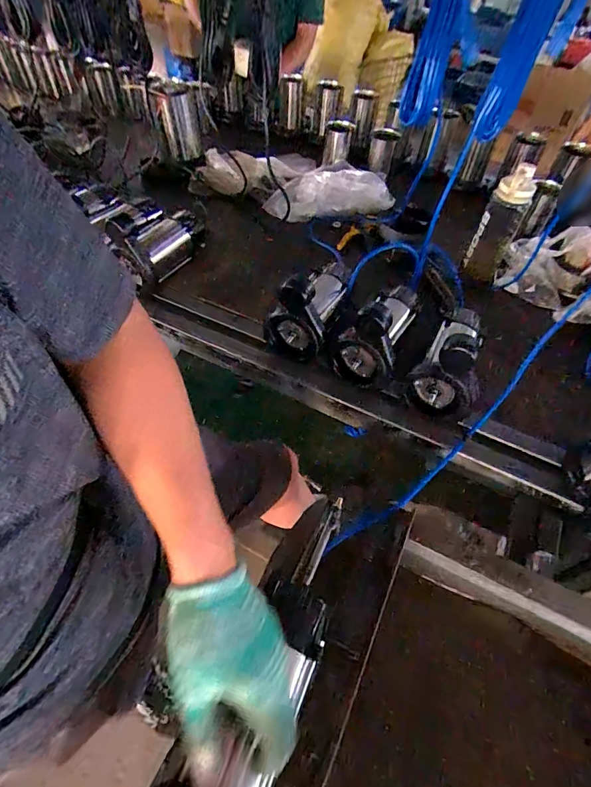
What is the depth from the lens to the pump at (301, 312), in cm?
78.9
